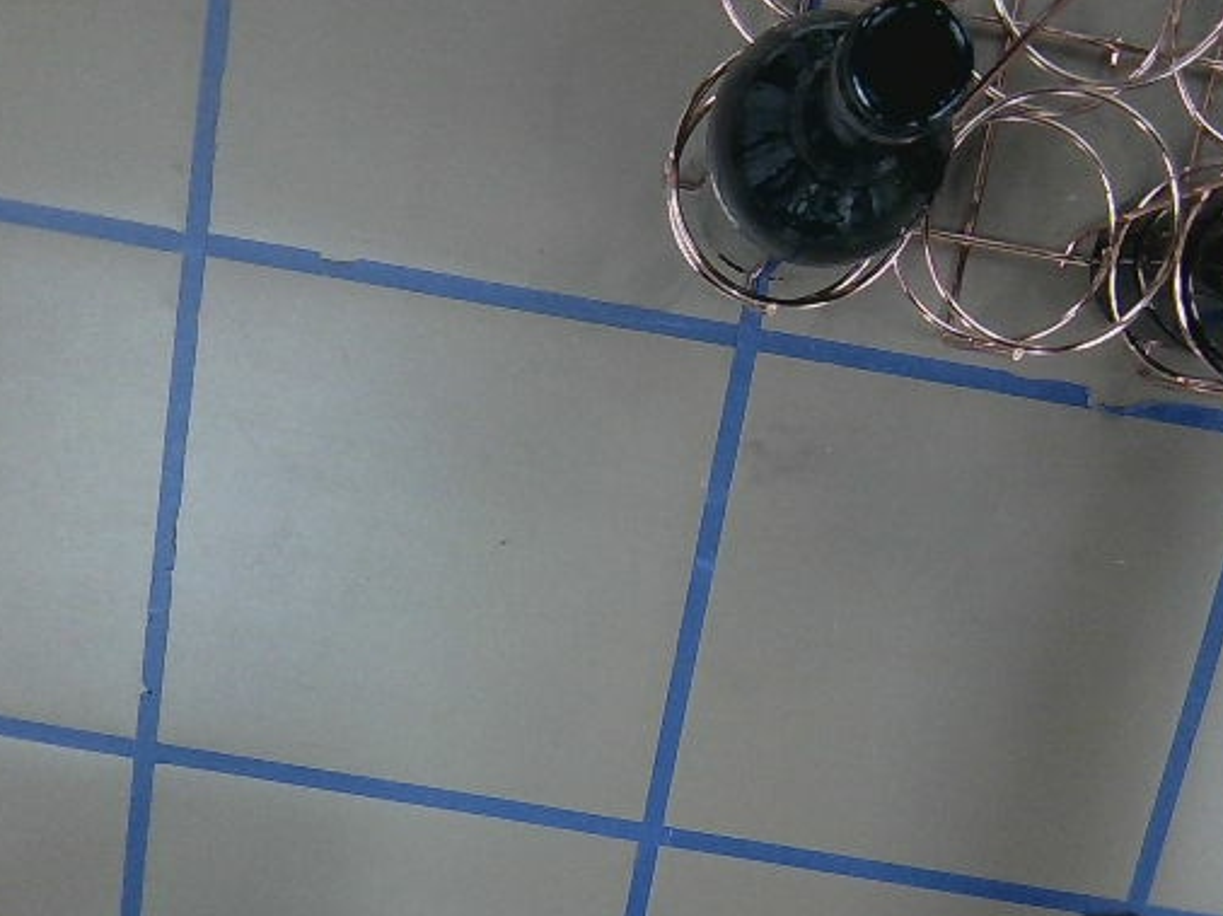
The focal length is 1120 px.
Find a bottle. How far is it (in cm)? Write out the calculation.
Location: (859, 182)
Edge pixels: (822, 10), (867, 254)
Size in pixels = sqrt((867 - 822)^2 + (254 - 10)^2) = 248 px
Real size ≈ 6.8 cm
Depth = focal length * real size / size in pixels = 1120 * 6.8 / 248 = 30.7 cm
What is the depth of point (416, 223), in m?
0.48
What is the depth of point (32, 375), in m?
0.49
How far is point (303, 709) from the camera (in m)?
0.53
